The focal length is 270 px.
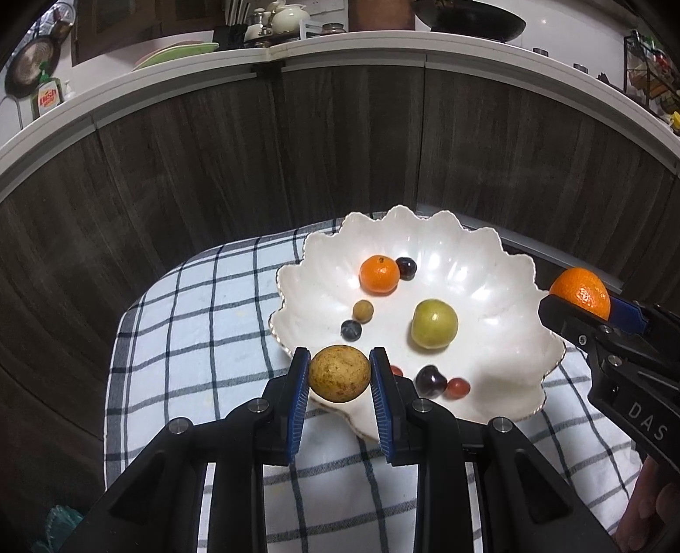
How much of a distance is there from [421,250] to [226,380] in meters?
0.276

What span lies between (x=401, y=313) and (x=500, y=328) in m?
0.116

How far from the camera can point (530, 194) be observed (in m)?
0.424

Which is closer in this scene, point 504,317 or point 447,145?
point 504,317

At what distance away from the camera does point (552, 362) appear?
6.55 inches

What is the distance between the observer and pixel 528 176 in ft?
1.324

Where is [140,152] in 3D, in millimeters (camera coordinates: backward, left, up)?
(-342, 354, 226)

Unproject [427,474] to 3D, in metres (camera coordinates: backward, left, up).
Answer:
(-0.050, -0.022, -0.048)

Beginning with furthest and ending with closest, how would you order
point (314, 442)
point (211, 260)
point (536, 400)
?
point (211, 260) → point (314, 442) → point (536, 400)

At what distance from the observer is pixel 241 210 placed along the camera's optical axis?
63.0 centimetres

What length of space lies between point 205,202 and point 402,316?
1.582 ft

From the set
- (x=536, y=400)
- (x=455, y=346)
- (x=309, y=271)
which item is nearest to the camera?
(x=536, y=400)

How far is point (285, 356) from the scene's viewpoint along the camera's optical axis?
26.4cm

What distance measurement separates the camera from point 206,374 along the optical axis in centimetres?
24.3

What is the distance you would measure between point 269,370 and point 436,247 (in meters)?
0.249

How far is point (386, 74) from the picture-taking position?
16.41 inches

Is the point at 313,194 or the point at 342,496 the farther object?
the point at 313,194

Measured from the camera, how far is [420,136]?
1.565ft

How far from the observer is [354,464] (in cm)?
18.1

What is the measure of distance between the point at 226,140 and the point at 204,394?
0.524m

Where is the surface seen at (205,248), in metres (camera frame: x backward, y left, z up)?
(-0.566, 0.311, 0.067)

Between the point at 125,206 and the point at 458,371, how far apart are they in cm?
55.7

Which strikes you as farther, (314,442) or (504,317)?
(504,317)
